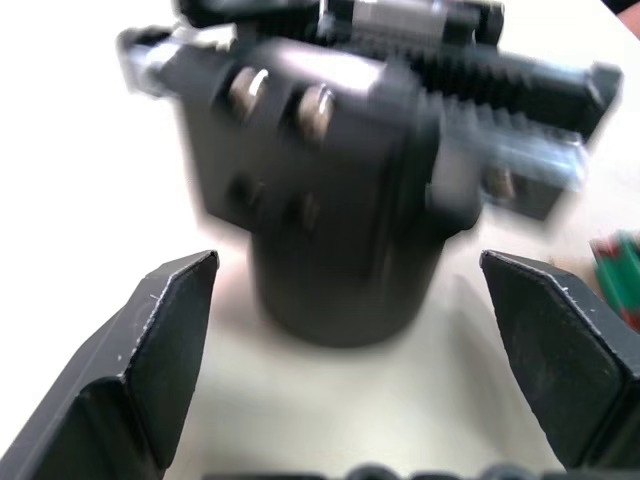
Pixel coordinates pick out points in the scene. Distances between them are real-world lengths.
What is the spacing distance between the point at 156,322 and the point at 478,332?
0.08 metres

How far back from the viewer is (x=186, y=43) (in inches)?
2.63

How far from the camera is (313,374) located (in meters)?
0.09

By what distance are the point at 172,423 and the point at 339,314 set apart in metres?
0.04

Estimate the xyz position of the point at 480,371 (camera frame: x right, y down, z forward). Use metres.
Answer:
(0.039, 0.032, 0.093)

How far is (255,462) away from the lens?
77mm

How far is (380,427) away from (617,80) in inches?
3.10

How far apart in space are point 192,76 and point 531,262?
77mm

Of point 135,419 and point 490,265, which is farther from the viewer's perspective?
point 490,265

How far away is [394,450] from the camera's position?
0.266ft

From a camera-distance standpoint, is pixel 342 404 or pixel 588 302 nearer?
pixel 588 302

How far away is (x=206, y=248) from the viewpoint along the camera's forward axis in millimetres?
116

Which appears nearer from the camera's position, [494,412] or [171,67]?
[171,67]

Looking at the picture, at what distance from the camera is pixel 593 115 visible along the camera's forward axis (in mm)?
63

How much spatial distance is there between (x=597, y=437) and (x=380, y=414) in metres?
0.04

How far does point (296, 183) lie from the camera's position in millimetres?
61

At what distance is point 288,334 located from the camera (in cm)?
9.9

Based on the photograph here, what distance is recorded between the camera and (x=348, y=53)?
0.07 metres

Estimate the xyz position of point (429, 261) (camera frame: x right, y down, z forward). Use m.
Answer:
(0.024, 0.005, 0.084)

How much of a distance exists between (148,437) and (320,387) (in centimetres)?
3.9

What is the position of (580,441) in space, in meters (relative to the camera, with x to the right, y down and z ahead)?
(0.043, 0.034, 0.064)
